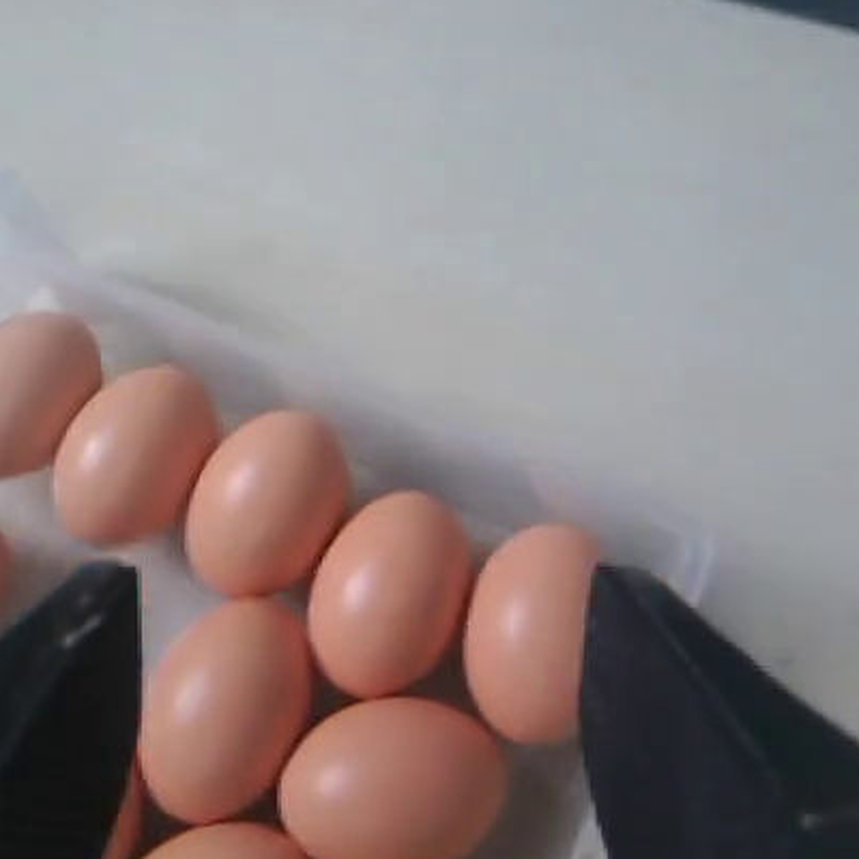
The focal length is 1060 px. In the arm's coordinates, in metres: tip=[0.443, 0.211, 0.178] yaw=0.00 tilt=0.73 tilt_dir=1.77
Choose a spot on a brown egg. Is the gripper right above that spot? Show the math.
Brown egg: at (391, 789)
Spot straight below the gripper: (462, 700)
Error right in the picture ≈ -0.015 m
Error up in the picture ≈ -0.020 m
Picture right, in the arm's axes = (cos(yaw), sin(yaw)) = (cos(0.00), sin(0.00)) = (1.000, 0.000)
Picture up, in the arm's axes = (-sin(yaw), cos(yaw)) = (0.000, 1.000)
Move = error right · picture right + error up · picture up = -0.015 · (1.000, 0.000) + (-0.020) · (0.000, 1.000) = (-0.015, -0.020) m
Goal = tip + move = (0.443, 0.211) + (-0.015, -0.020) = (0.428, 0.191) m
Distance to move = √((-0.015)² + (-0.020)²) = 0.025 m
Lined up (within 0.02 m)? 0.025 ≥ 0.02, so no
